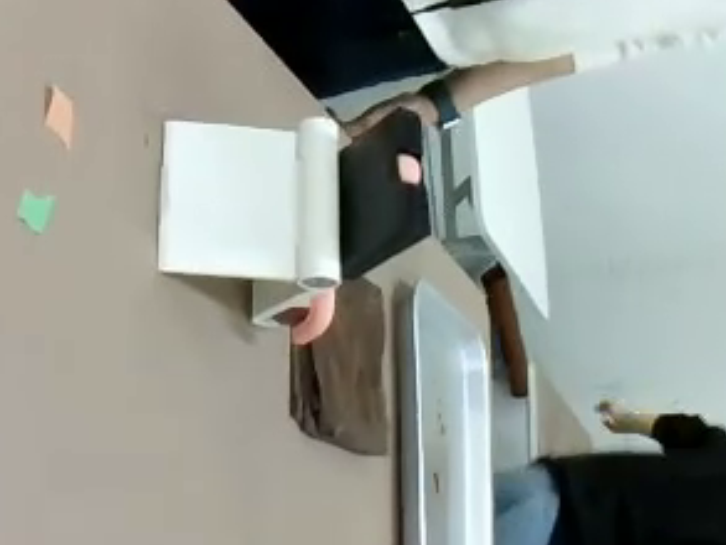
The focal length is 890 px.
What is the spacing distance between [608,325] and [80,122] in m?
3.931

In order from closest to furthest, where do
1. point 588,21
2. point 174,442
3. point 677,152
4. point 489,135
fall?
1. point 174,442
2. point 588,21
3. point 489,135
4. point 677,152

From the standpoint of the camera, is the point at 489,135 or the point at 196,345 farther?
the point at 489,135

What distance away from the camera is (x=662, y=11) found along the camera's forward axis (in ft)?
2.650

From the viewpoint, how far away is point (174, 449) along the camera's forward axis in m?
0.513

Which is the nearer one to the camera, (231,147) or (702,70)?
(231,147)

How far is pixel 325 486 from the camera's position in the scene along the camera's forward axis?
27.93 inches

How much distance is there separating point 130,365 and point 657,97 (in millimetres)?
2956

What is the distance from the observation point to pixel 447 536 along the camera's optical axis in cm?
101.2

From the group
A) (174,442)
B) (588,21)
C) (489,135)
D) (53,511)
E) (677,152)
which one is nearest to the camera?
(53,511)

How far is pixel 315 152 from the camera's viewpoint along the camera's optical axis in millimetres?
559

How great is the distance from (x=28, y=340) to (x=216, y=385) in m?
0.180

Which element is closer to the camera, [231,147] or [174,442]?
[174,442]

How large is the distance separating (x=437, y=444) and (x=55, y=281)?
2.162ft

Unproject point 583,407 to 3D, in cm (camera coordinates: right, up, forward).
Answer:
(104.2, -61.1, 407.5)

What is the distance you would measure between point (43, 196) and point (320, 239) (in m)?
0.174

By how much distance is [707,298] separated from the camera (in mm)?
3989

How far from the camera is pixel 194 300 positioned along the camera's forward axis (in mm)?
558

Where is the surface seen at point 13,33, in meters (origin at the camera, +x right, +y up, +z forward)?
(-0.176, 0.128, 0.428)

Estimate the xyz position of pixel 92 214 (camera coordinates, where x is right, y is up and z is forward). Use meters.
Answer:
(-0.146, 0.034, 0.473)

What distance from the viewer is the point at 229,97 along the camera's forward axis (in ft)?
2.111

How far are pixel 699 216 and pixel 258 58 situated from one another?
136.14 inches

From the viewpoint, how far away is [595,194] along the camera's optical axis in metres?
3.743
